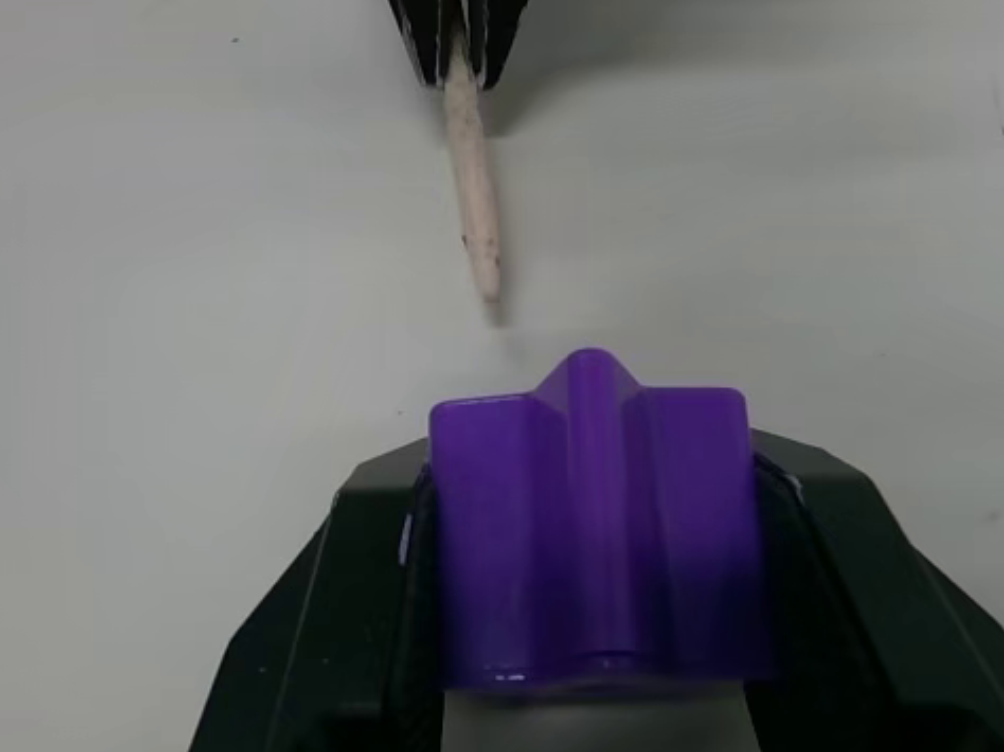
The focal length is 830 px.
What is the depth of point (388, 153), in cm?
12.7
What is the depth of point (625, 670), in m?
0.071
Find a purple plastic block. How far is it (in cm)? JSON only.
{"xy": [600, 564], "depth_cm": 7.4}
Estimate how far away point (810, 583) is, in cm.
6.8
